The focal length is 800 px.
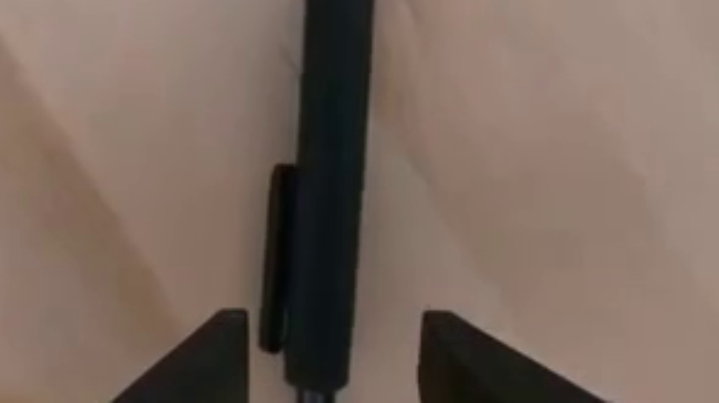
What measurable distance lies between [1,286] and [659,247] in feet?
0.336

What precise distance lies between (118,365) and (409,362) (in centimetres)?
4.6

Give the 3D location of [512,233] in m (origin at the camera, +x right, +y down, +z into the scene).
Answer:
(0.023, 0.005, 0.125)

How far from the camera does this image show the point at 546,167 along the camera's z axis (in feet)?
0.408

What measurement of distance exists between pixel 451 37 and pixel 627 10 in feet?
0.086

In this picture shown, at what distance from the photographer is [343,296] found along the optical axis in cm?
12.0

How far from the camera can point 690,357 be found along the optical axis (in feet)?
0.431

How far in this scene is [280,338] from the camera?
0.406 feet

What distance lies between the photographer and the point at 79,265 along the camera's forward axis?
0.120 meters

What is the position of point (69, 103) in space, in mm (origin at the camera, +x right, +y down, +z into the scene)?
(-44, -15, 116)

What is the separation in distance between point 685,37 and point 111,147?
0.087 m

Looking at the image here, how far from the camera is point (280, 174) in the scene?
0.119m

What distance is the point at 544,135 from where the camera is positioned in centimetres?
12.4

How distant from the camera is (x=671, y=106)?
0.125 metres

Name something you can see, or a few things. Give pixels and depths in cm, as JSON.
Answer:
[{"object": "black pen", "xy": [331, 52], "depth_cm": 11.4}]
